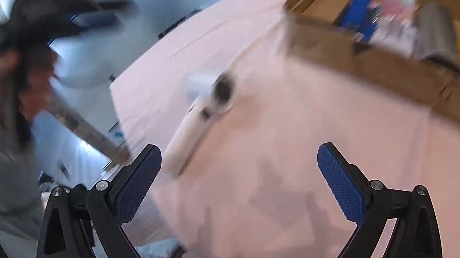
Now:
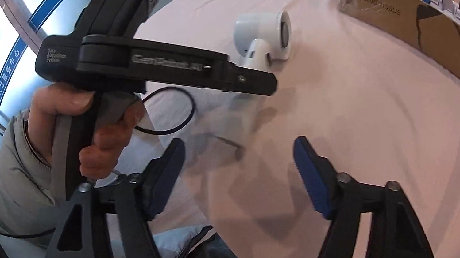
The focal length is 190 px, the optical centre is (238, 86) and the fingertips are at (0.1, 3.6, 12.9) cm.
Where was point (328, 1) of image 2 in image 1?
[279, 42]
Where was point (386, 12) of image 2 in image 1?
[326, 51]
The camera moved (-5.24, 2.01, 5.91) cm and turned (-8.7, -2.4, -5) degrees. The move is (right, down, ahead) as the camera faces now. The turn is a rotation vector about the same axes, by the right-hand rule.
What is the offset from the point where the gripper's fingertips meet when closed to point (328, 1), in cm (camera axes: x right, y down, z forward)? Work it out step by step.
Match in image 1: (279, 42)
Lens distortion: too large to triangulate
Depth by eye ≈ 26.5 cm
Right of the camera ≈ 14.8 cm
Down from the camera ≈ -14.1 cm
Offset = (right, down, depth) − fingertips = (14.8, -14.1, 26.5) − (0.1, 3.6, 12.9) = (14.7, -17.7, 13.6) cm
Would the fingertips close on that exact spot? no
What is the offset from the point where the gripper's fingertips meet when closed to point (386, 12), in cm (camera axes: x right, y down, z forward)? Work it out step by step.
Match in image 1: (326, 51)
Lens distortion: too large to triangulate
Depth by eye ≈ 19.1 cm
Right of the camera ≈ 20.9 cm
Down from the camera ≈ -10.4 cm
Offset = (right, down, depth) − fingertips = (20.9, -10.4, 19.1) − (0.1, 3.6, 12.9) = (20.8, -14.0, 6.2) cm
Would the fingertips close on that exact spot? no
